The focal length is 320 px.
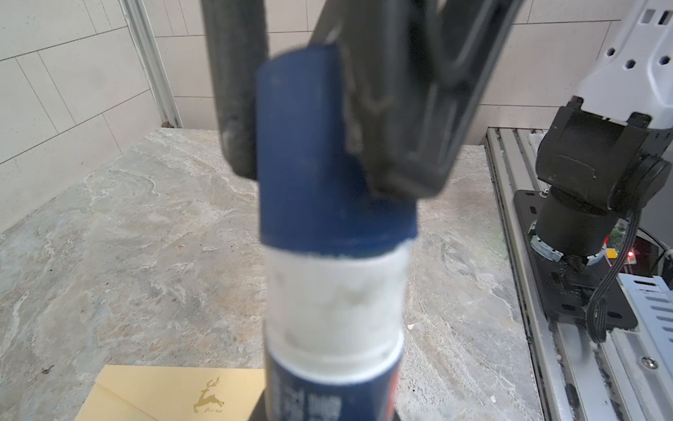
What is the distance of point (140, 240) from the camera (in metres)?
0.432

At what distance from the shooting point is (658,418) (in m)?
0.250

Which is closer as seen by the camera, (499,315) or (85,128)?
(499,315)

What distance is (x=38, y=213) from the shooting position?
1.626ft

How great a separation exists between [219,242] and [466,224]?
329mm

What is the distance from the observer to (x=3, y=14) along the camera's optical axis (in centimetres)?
46.8

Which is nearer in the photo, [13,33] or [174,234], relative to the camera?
[174,234]

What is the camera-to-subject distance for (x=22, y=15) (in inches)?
19.32

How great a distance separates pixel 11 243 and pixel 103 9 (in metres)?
0.445

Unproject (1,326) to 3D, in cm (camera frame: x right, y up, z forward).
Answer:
(-37.2, -11.9, 33.2)

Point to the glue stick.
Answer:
[331,290]

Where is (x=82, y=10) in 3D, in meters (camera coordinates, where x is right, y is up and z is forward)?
(-0.471, 0.347, 0.577)

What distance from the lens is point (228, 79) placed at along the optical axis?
5.4cm

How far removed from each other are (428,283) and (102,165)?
635 millimetres

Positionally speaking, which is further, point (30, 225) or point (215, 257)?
point (30, 225)

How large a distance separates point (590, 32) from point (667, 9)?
1.140 ft

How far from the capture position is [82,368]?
29.3 centimetres

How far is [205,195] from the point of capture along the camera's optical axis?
509 mm
